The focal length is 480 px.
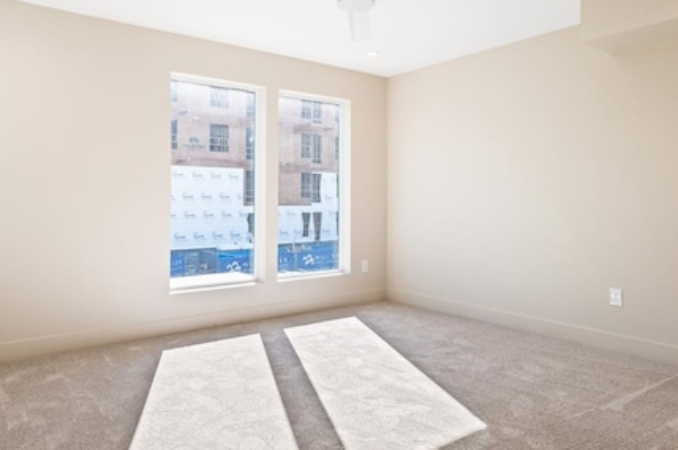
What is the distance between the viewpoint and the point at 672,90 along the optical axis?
3412 millimetres

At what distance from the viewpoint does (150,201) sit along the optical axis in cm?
394

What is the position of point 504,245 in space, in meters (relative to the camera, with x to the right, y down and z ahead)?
(1.50, 0.17, 4.51)

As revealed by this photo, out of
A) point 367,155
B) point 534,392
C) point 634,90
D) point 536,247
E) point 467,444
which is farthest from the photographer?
point 367,155

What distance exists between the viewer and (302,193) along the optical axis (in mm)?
5047

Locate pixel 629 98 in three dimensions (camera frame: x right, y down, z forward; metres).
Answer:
(2.15, -0.95, 3.63)

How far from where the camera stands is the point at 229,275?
15.1 feet

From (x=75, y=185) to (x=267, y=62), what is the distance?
2076 mm

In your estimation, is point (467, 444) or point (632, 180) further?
point (632, 180)

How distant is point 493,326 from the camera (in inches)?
177

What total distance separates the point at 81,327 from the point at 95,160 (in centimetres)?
128

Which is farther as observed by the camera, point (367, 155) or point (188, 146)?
point (367, 155)

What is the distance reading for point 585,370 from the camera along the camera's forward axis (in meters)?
3.40

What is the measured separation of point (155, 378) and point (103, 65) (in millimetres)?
2378

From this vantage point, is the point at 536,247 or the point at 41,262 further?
the point at 536,247

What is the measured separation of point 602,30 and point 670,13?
0.38 metres

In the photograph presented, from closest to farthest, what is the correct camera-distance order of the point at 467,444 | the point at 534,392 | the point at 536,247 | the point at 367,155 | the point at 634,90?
the point at 467,444 < the point at 534,392 < the point at 634,90 < the point at 536,247 < the point at 367,155

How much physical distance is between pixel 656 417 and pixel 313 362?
1996 mm

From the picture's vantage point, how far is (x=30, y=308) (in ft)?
11.3

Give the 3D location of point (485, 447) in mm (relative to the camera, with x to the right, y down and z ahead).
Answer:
(670, 1015, 2341)

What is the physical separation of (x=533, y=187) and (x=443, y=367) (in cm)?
184

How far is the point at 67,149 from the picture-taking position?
3.52 metres

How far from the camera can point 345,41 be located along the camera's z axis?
13.8ft
